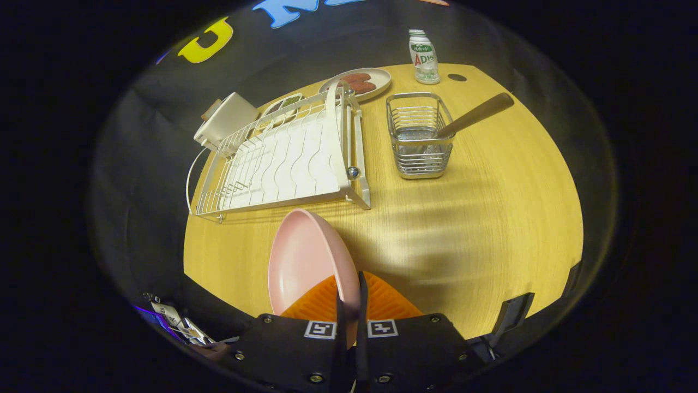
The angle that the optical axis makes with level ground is 57°.
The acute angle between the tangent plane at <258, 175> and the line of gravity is 85°.
